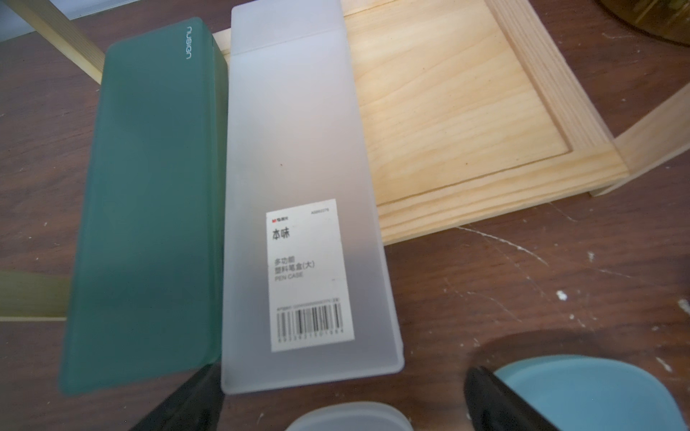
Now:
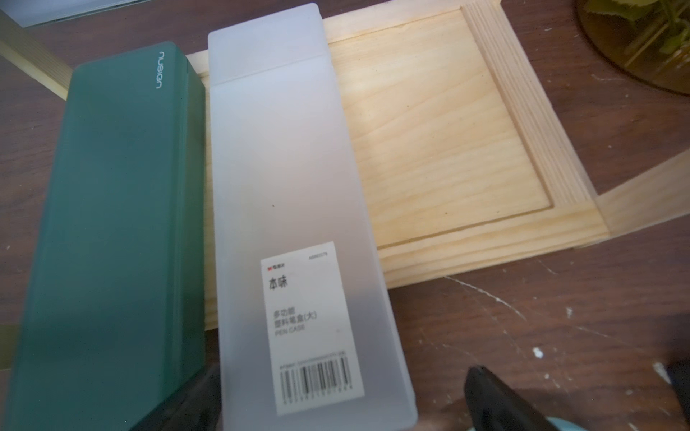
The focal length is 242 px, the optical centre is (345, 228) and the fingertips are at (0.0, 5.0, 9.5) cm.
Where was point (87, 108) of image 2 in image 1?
[122, 83]
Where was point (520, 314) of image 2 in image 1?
[542, 260]
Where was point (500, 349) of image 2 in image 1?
[524, 294]
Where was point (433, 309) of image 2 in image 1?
[456, 260]
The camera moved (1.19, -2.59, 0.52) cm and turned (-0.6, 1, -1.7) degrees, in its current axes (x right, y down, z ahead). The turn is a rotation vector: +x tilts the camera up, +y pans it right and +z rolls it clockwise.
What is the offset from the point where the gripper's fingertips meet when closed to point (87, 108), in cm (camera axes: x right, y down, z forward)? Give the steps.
In image 1: (122, 83)
Lens distortion: small
Without the rotation = (122, 83) rotated by (0.6, -1, 1.7) degrees = (117, 70)
Shift in y = 70 - 108 = -38 px
Pixels from centre = 70 - 228 = -158 px
Depth = (focal length * move down - pixels from centre * move ahead) / shift = (242 * (-2.59) - (-158) * 0.52) / (-38) = (-626.78 - (-82.16)) / (-38) = -544.62 / (-38) = 14.3 cm
Right of the camera ≈ -15.2 cm
Down from the camera ≈ -6.7 cm
From the fingertips = (right, down, depth) - fingertips = (-15.2, -6.7, 14.3) - (0.0, 5.0, 9.5) = (-15.2, -11.7, 4.8) cm
If I closed now, would that point be between the fingertips? no
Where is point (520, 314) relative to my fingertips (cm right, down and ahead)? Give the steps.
In image 1: (542, 260)
Lens distortion: small
Without the rotation = (542, 260) rotated by (0.6, -1, 1.7) degrees = (534, 263)
Shift in y = 263 - 314 = -51 px
Pixels from centre = 263 - 228 = 35 px
Depth = (focal length * move down - pixels from centre * move ahead) / shift = (242 * (-2.59) - 35 * 0.52) / (-51) = (-626.78 - 18.2) / (-51) = -644.98 / (-51) = 12.6 cm
Right of the camera ≈ 9.1 cm
Down from the camera ≈ 4.1 cm
From the fingertips = (right, down, depth) - fingertips = (9.1, 4.1, 12.6) - (0.0, 5.0, 9.5) = (9.1, -0.9, 3.1) cm
If I closed now, would that point be between the fingertips? no
